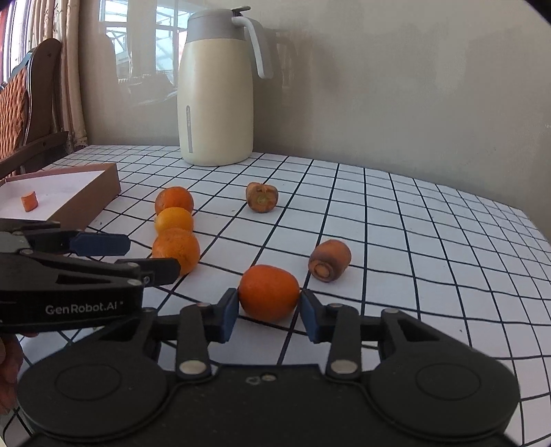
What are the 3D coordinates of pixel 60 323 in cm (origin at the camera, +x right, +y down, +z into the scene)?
(-8.2, 3.5, 7.1)

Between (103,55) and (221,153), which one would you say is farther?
(103,55)

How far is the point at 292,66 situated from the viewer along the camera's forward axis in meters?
0.401

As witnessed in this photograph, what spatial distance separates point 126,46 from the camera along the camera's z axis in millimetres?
454

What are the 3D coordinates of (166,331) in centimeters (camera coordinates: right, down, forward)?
(-3.8, 3.6, 8.4)

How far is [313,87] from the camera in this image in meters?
0.413

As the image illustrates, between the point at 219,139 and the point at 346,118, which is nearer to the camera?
the point at 219,139

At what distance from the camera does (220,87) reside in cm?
34.1

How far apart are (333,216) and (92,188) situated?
0.965 ft

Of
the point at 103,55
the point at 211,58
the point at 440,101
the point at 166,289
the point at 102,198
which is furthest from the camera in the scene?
the point at 103,55

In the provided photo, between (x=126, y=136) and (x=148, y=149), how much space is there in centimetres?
17.4

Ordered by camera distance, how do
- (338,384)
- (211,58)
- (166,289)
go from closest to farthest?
(338,384)
(166,289)
(211,58)

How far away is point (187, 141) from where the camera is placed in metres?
0.389

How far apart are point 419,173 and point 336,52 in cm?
27.6

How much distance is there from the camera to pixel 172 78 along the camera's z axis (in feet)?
1.570

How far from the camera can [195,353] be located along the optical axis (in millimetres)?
63

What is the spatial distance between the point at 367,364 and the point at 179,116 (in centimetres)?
43.3

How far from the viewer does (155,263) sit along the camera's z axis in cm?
16.3

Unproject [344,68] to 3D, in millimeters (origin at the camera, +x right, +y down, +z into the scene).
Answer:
(133, -295, 375)

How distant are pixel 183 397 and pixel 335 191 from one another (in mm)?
330

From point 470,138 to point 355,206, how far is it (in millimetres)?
309

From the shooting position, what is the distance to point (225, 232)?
0.255 m

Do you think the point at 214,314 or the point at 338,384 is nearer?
the point at 338,384
